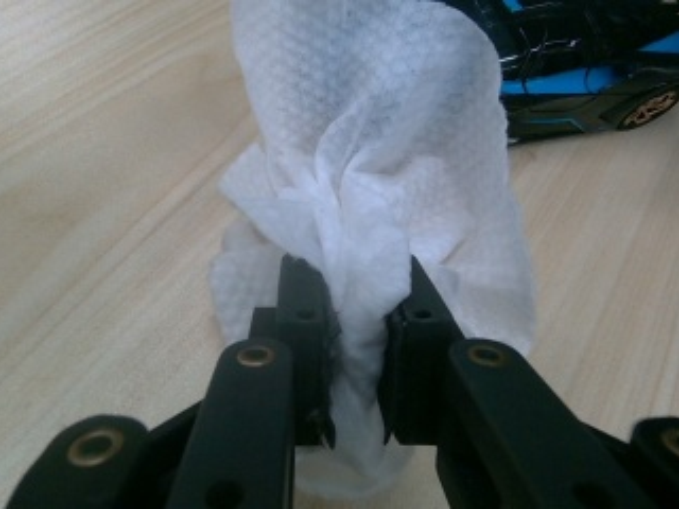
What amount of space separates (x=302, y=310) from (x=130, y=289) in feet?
0.20

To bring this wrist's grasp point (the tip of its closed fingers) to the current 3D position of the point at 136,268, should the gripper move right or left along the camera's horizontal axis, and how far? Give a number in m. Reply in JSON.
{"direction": "left", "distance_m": 0.054}

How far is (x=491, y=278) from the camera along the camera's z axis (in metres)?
0.10

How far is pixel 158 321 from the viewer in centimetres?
11.3

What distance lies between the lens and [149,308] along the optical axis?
0.373ft

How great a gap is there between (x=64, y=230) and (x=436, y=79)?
101 mm

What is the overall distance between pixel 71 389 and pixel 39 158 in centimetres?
6.8

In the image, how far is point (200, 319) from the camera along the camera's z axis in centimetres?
11.6

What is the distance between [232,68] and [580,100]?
114 millimetres

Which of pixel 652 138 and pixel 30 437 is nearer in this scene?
pixel 30 437

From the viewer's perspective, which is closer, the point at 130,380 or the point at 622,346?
the point at 130,380

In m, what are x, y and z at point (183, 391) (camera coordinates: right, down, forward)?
(-0.037, 0.033, 0.107)

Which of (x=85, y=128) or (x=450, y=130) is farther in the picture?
(x=85, y=128)

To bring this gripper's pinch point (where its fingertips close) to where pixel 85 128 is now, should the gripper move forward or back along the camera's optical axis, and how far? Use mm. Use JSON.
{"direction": "forward", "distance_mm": 19}

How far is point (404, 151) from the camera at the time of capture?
4.06 inches

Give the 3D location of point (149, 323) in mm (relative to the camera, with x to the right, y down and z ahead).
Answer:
(-48, 17, 112)

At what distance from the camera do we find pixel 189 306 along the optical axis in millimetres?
116

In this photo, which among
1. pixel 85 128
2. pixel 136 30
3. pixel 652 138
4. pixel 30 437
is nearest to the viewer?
pixel 30 437

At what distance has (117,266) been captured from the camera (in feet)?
0.38

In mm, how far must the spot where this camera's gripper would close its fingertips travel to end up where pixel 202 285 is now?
37

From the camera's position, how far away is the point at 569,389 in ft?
0.43

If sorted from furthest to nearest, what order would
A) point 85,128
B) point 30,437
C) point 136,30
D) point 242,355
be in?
point 136,30
point 85,128
point 30,437
point 242,355

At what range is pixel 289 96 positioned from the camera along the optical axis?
0.10m

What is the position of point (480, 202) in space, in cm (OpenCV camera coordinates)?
(3.0, -1.1, 10.3)

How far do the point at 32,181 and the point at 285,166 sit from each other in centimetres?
7.5

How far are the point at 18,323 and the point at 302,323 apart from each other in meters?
0.08

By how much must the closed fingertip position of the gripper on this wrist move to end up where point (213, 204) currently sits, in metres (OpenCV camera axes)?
(-0.037, -0.022, 0.017)
